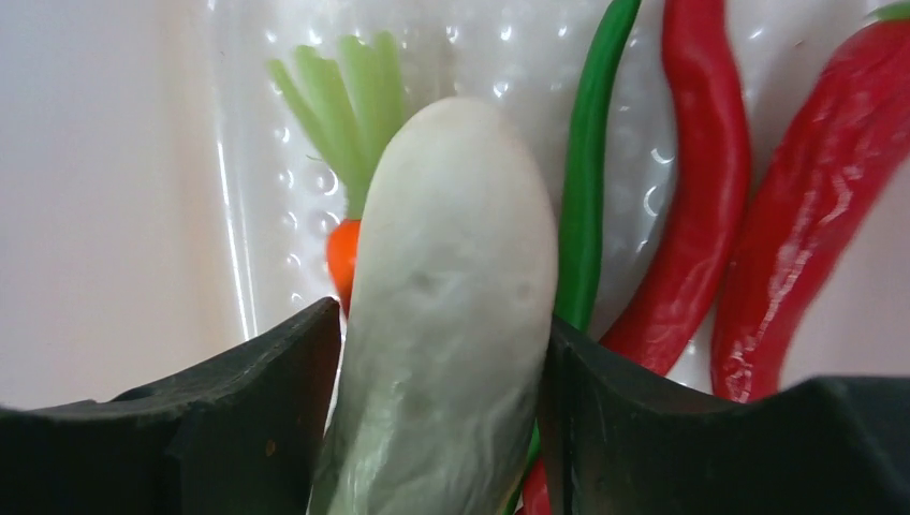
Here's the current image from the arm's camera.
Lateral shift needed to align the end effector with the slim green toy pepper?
5.0 cm to the right.
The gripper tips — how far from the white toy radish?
Roughly 4.6 cm.
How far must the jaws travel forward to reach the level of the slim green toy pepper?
Roughly 3.8 cm.
